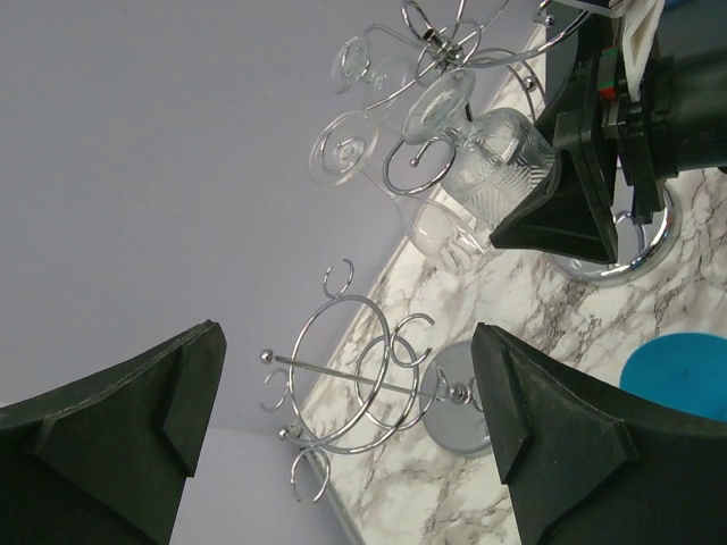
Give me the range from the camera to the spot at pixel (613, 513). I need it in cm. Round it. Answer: Its depth is about 7 cm.
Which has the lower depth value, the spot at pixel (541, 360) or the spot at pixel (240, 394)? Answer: The spot at pixel (541, 360) is in front.
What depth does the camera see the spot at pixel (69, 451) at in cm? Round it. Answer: Its depth is about 7 cm.
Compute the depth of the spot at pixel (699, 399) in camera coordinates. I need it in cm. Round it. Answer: Its depth is about 32 cm.
